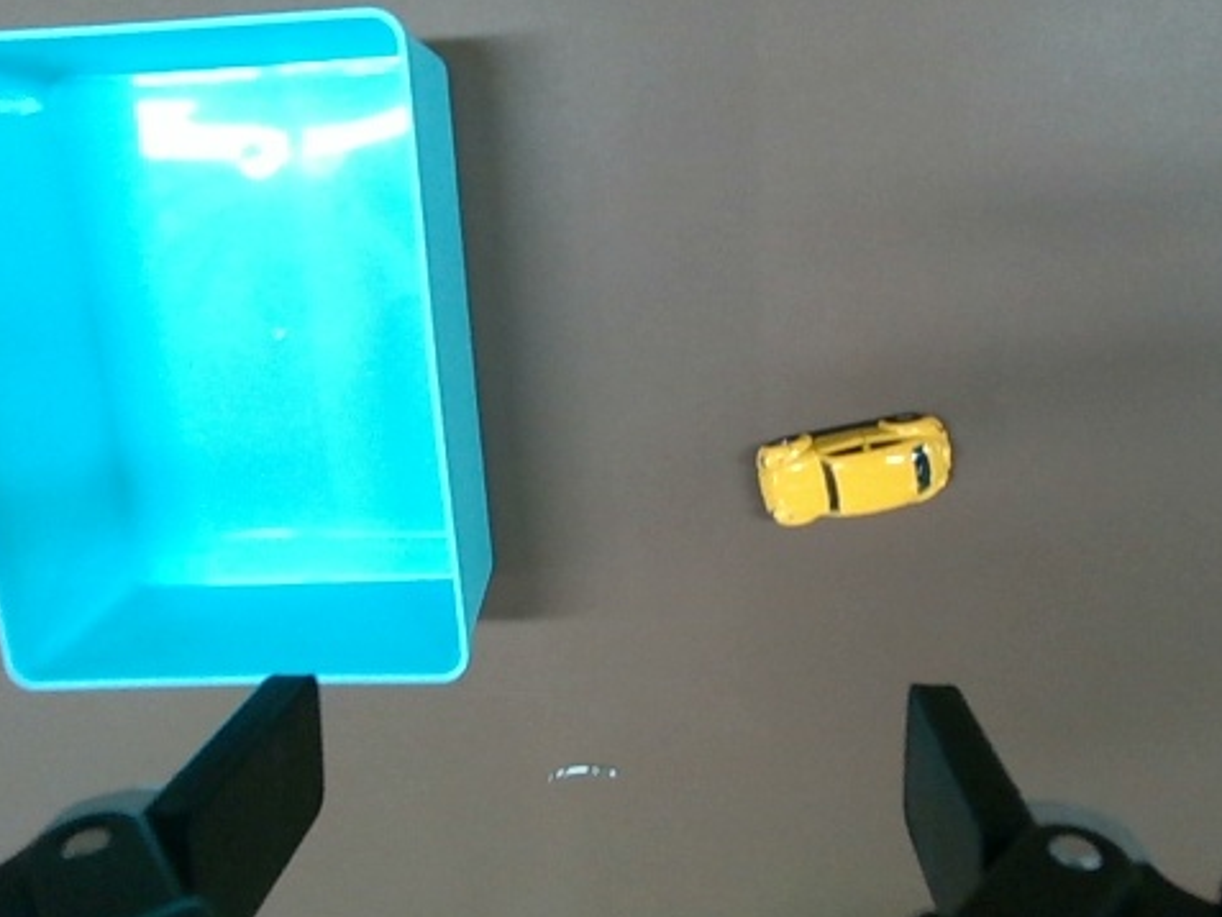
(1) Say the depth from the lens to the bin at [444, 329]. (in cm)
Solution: Around 48.3 centimeters.
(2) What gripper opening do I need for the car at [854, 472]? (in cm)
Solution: Around 5.1 centimeters, I'd say.
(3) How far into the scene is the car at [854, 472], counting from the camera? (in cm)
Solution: 53.1 centimeters.
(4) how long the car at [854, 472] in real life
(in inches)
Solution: That's around 4.2 inches.
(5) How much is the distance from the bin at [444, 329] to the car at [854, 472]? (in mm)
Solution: Estimated: 226 millimeters.
